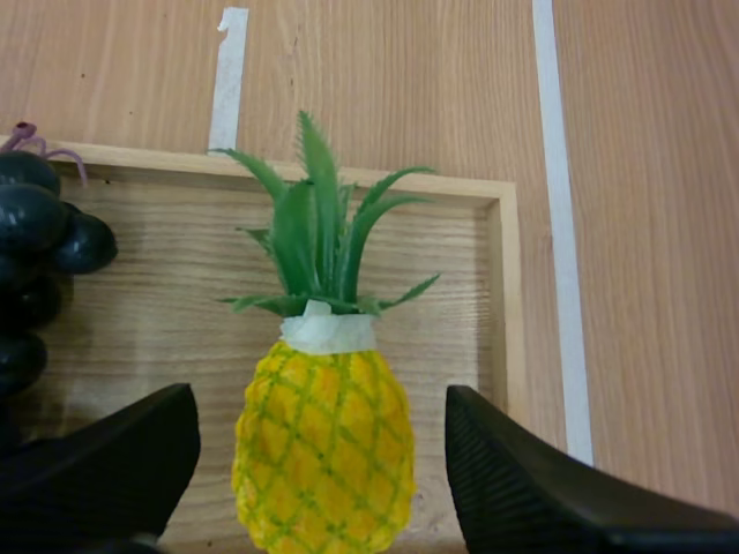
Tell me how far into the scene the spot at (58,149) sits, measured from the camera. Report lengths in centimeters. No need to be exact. 17 centimeters
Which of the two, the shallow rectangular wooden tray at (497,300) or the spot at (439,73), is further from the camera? The spot at (439,73)
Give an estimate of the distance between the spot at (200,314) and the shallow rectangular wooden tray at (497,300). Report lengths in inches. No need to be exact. 5 inches
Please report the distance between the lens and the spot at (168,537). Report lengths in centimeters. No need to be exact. 16 centimeters
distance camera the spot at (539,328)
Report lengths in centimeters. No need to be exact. 21 centimeters
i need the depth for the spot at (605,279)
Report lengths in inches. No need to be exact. 9 inches
